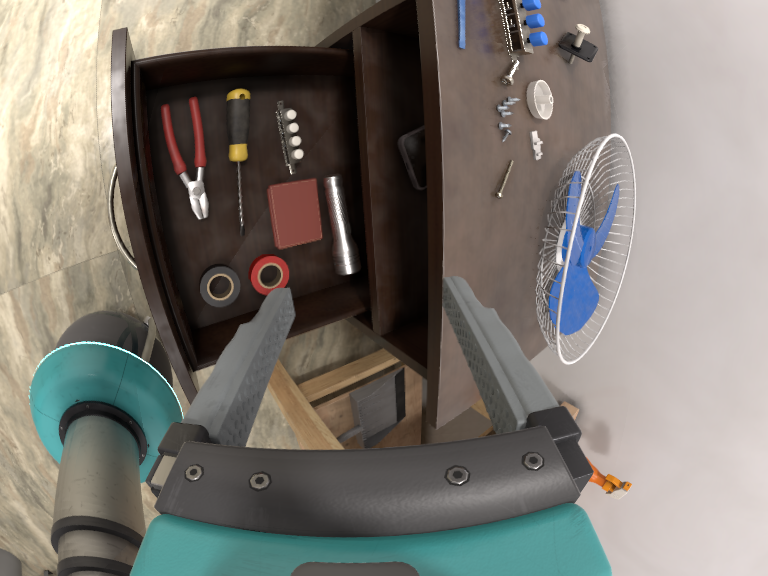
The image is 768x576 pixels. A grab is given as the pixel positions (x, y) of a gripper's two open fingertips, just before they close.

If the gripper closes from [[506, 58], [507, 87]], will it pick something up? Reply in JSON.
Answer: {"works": false, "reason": "slips"}

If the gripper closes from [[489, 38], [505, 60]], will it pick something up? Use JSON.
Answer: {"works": false, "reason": "misses"}

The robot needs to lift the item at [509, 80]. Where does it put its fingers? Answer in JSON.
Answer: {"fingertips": [[502, 60], [516, 81]]}

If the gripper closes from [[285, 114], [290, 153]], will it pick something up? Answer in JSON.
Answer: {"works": false, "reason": "too_narrow"}

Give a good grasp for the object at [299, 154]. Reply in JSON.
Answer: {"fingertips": [[275, 139], [299, 134]]}

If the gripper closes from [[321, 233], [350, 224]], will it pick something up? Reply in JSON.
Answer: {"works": true}

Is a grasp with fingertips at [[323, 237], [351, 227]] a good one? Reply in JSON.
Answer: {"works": true}

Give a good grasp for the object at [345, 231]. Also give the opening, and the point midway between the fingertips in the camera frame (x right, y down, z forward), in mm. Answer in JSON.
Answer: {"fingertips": [[322, 243], [355, 235]], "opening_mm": 62, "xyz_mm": [-75, -82, 535]}

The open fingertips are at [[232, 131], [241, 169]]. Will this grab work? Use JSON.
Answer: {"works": false, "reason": "too_narrow"}

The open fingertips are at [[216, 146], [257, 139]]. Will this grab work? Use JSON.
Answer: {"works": true}

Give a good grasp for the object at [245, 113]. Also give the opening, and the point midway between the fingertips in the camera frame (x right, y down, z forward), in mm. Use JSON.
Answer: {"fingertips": [[217, 144], [256, 139]], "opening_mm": 58, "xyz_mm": [-207, -206, 393]}

